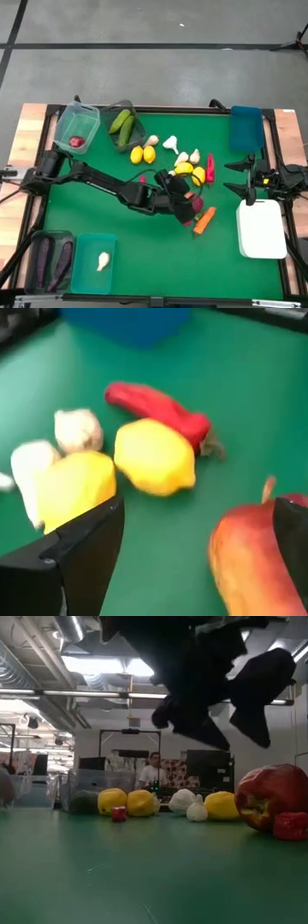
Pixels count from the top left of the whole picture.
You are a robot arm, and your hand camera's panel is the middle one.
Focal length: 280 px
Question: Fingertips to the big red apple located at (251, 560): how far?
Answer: 4.7 centimeters

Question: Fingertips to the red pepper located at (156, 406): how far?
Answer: 15.6 centimeters

